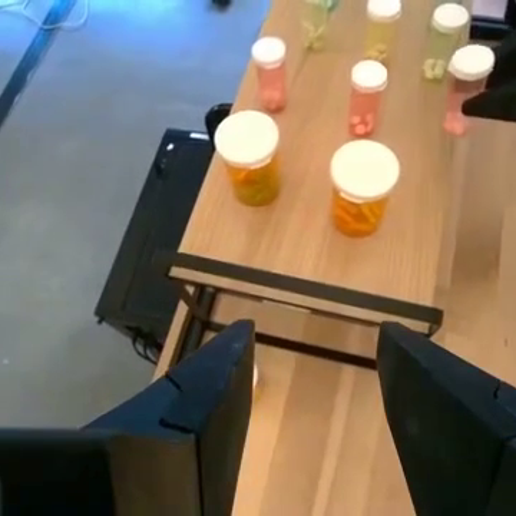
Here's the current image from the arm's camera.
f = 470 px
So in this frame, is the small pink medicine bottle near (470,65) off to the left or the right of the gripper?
right
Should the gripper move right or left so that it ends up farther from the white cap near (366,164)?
left
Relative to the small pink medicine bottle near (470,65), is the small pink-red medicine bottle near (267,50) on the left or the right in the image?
left
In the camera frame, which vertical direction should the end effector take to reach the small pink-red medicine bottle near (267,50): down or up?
up
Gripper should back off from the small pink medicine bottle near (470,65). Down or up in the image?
down
